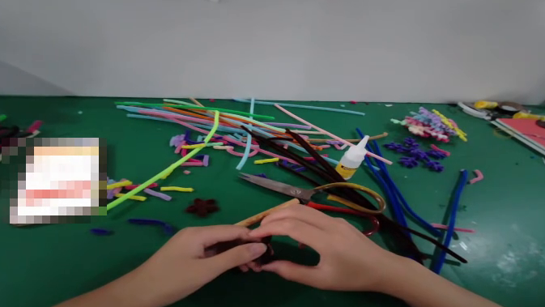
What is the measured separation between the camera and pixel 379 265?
0.189m

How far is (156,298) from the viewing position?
0.177m

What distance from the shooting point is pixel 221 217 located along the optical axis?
29.3 centimetres

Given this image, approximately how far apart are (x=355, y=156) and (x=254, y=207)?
0.537ft

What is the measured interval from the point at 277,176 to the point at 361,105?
0.397 metres

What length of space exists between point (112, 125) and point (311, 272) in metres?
0.424

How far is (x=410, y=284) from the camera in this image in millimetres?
186

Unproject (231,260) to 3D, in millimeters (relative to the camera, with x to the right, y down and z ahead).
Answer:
(-33, 116, 195)

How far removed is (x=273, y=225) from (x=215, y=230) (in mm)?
55

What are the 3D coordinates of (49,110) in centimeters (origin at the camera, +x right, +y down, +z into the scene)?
(-37.8, -9.3, 46.6)

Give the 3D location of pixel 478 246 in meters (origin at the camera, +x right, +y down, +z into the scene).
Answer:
(0.267, 0.160, 0.292)

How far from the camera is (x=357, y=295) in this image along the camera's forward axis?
227 mm

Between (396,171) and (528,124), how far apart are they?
0.511 metres

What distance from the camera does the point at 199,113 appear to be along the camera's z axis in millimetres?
475

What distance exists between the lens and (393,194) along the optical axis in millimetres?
355

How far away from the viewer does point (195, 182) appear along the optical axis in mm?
342

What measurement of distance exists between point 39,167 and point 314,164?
0.354 metres

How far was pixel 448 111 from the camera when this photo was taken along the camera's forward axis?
2.165 feet
